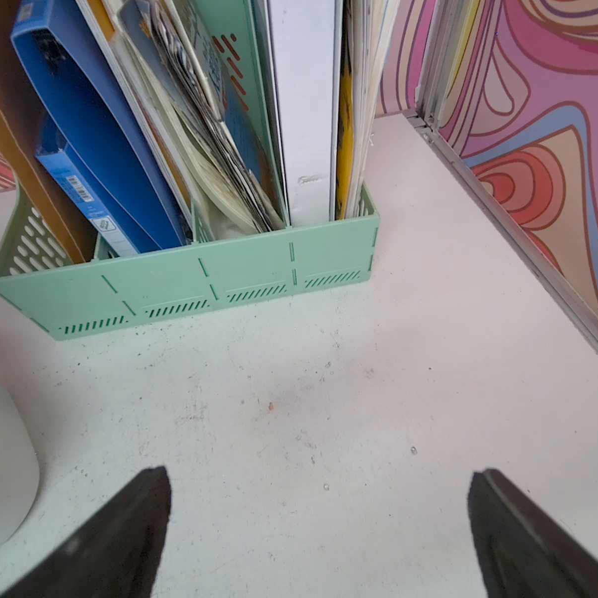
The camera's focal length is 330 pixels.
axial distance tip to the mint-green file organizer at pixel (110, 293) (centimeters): 21
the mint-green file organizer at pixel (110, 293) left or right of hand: left
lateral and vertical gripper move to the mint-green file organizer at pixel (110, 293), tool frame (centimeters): left 20 / down 4
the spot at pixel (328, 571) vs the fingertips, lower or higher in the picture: lower
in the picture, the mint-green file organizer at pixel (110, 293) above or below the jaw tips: above
